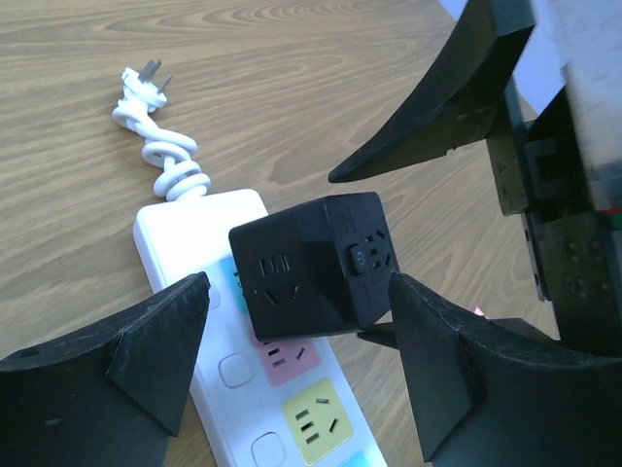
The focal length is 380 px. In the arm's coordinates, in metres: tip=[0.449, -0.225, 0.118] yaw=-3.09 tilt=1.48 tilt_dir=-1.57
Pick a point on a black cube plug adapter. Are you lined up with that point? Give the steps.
Black cube plug adapter: pixel (316, 262)
Going straight down, the gripper lands at: (265, 314)
Error right in the picture ≈ 0.010 m
Error up in the picture ≈ 0.013 m
Picture right, in the arm's axes = (cos(yaw), sin(yaw)) = (cos(-3.09), sin(-3.09)) = (-0.999, -0.052)
Picture up, in the arm's axes = (-sin(yaw), cos(yaw)) = (0.052, -0.999)
Move = error right * picture right + error up * picture up = 0.010 * (-0.999, -0.052) + 0.013 * (0.052, -0.999) = (-0.009, -0.014) m
New position = tip + move = (0.449, -0.225) + (-0.009, -0.014) = (0.440, -0.239) m
Distance to move = sqrt((-0.009)^2 + (-0.014)^2) = 0.017 m
Lined up (within 0.02 m)? 0.017 < 0.02, so yes
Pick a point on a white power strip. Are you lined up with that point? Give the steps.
White power strip: pixel (275, 403)
Going straight down, the gripper lands at: (265, 314)
Error right in the picture ≈ 0.019 m
Error up in the picture ≈ -0.032 m
Picture right, in the arm's axes = (cos(yaw), sin(yaw)) = (cos(-3.09), sin(-3.09)) = (-0.999, -0.052)
Picture up, in the arm's axes = (-sin(yaw), cos(yaw)) = (0.052, -0.999)
Move = error right * picture right + error up * picture up = 0.019 * (-0.999, -0.052) + (-0.032) * (0.052, -0.999) = (-0.021, 0.031) m
New position = tip + move = (0.449, -0.225) + (-0.021, 0.031) = (0.428, -0.194) m
Distance to move = sqrt((-0.021)^2 + 0.031^2) = 0.037 m
Lined up (within 0.02 m)? 0.037 >= 0.02, so no
